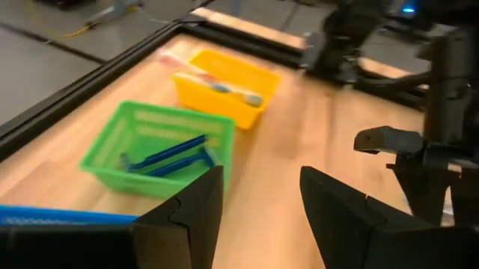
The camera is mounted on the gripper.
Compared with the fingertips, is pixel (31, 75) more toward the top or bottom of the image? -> Pixel (31, 75) is nearer the top of the image than the fingertips.
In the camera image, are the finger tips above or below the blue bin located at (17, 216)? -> The finger tips appear above the blue bin located at (17, 216) in the camera image.
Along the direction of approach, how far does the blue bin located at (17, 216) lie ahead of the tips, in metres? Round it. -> Close to 0.07 metres.
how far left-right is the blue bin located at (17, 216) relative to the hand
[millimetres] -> 203 millimetres to the left, more or less.
